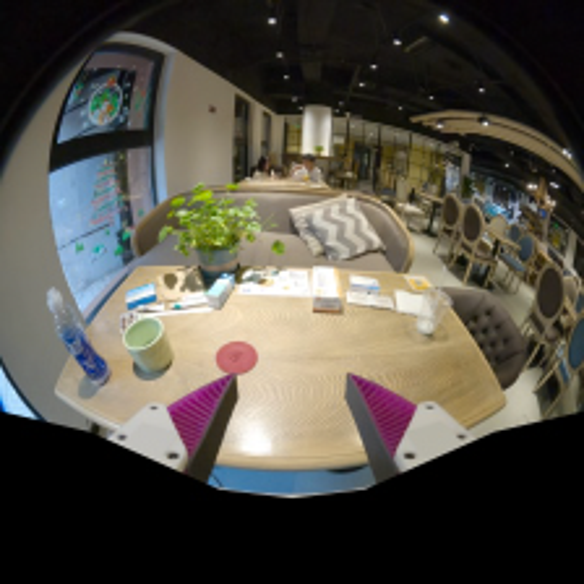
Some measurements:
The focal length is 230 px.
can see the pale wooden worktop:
yes
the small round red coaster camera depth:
46.7 cm
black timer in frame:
no
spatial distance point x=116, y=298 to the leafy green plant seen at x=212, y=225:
42.9 cm
